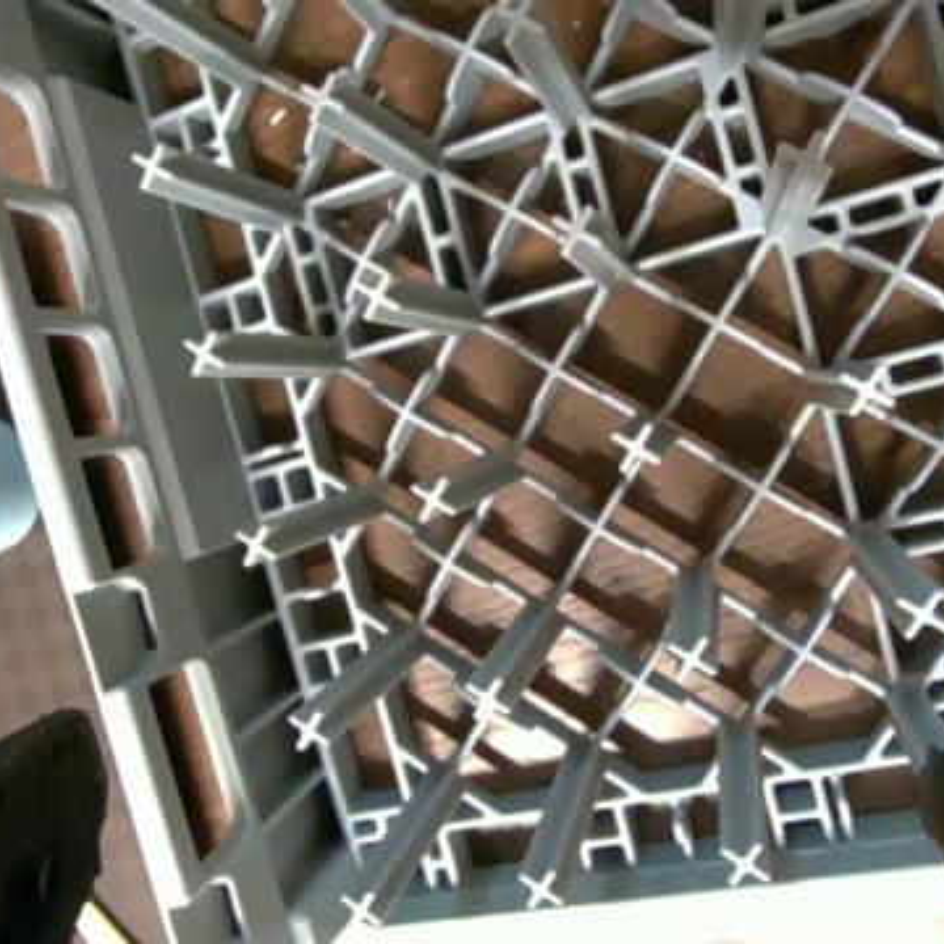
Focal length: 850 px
What about the grey lattice plastic rack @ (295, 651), within 30 centimeters of the jaw tips? Answer in JSON.
=> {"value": true}
